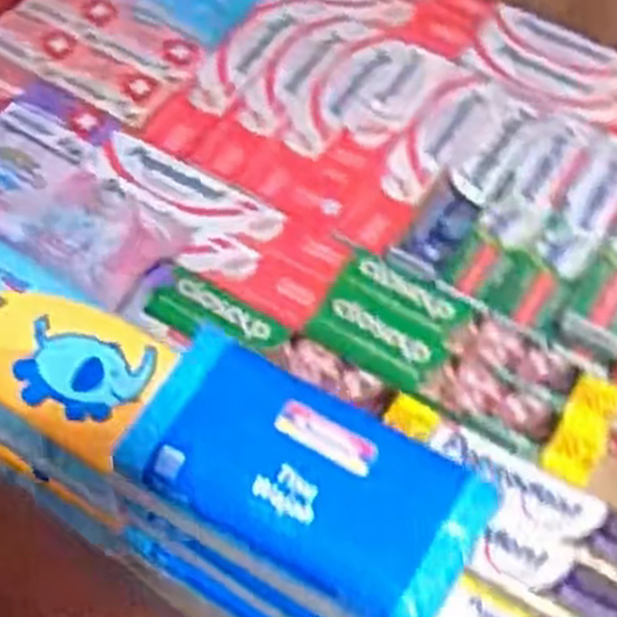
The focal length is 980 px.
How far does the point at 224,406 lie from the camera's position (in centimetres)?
52.8

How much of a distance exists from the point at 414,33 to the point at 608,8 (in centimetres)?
18.2

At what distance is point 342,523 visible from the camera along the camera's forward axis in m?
0.50

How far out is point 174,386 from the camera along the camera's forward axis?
0.54m

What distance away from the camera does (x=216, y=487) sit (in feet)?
1.67

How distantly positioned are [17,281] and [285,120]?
31.8 centimetres

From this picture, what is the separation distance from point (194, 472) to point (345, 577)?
95 millimetres

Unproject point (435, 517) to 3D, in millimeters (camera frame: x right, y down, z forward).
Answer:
(64, 106, 500)

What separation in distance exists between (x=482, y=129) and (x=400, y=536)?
0.46 meters

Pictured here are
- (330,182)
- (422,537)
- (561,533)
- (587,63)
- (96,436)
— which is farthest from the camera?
(587,63)

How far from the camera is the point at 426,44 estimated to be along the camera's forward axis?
0.92 m

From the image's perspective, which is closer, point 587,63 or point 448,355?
point 448,355

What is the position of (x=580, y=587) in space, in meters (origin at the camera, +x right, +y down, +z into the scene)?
(0.174, 0.180, 0.640)

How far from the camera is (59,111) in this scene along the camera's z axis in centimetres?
83.9

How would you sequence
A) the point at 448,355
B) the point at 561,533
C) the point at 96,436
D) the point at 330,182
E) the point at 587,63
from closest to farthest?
the point at 96,436 < the point at 561,533 < the point at 448,355 < the point at 330,182 < the point at 587,63

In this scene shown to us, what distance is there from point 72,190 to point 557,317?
1.191 feet

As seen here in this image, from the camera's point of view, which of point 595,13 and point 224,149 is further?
point 595,13

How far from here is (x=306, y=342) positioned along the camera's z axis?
0.73 metres

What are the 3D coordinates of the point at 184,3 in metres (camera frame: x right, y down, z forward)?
(-0.113, -0.270, 0.907)

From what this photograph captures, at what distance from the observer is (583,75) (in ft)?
2.97

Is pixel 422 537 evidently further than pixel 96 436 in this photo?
No

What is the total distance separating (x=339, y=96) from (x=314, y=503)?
1.473 ft

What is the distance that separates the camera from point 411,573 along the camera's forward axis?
0.49 metres
